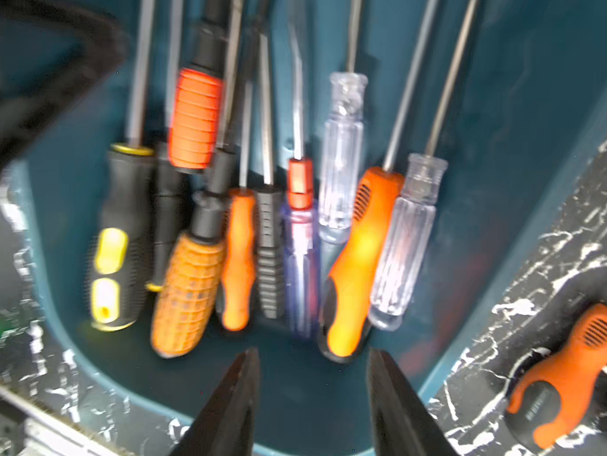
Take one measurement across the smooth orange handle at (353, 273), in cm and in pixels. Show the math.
True size ~ 9.3 cm
Endpoints: (332, 353), (382, 169)
Size in pixels = sqrt((382 - 332)**2 + (353 - 169)**2) = 191 px
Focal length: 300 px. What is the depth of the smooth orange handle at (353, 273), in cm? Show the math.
Distance = focal length * true size / size in pixels = 300 * 9.3 / 191 = 14.6 cm
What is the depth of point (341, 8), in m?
0.131
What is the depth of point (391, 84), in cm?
13.7
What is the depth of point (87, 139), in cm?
12.4
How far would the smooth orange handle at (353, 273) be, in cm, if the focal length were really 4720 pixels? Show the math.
Distance = focal length * true size / size in pixels = 4720 * 9.3 / 191 = 229.8 cm
